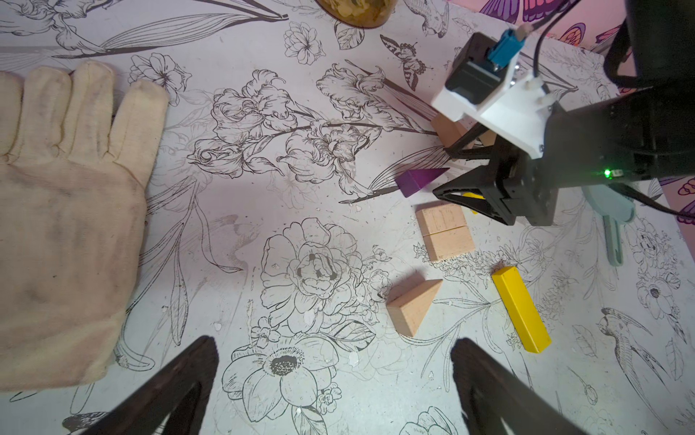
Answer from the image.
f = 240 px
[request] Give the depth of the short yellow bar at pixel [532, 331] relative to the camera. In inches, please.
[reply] Around 11.4 inches
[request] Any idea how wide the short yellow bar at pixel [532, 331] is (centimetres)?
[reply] Around 3.4 centimetres
